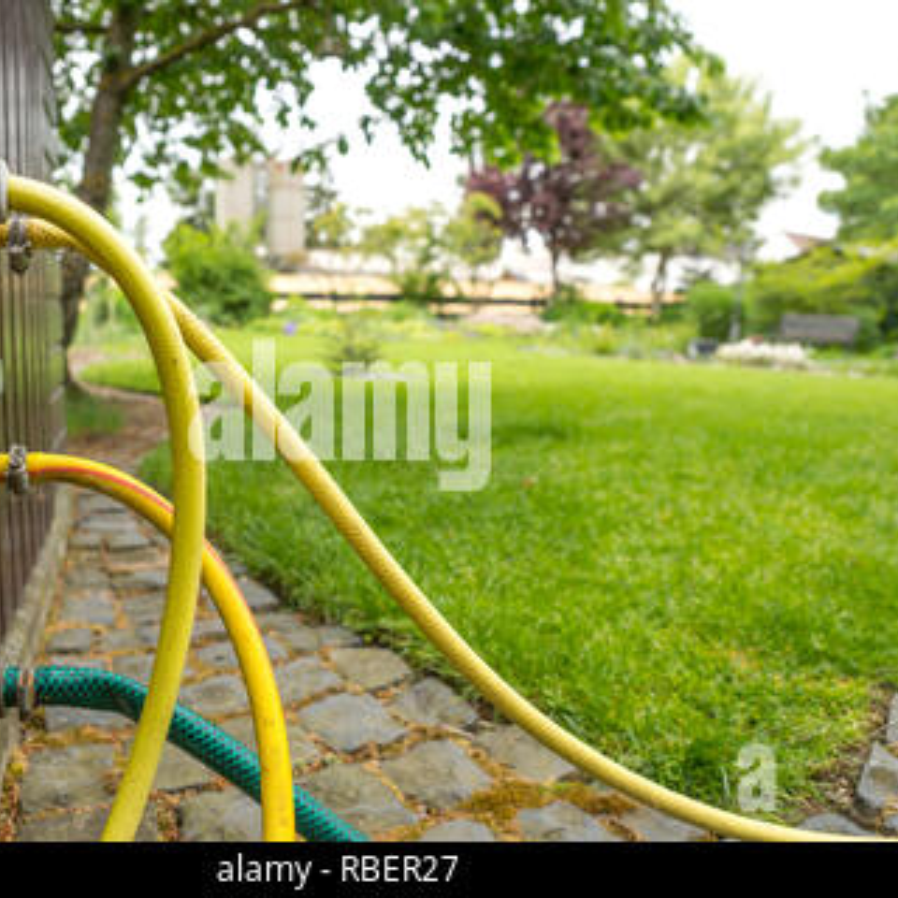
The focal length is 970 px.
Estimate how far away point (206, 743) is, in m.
0.48
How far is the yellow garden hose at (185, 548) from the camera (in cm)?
37.3
